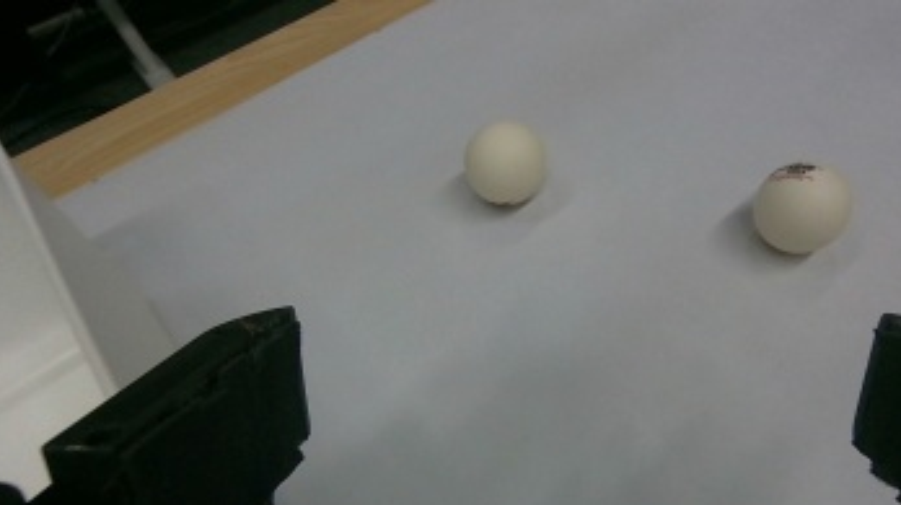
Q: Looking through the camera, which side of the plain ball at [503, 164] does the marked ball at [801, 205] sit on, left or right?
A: right
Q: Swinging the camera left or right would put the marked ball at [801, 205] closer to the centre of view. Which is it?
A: right
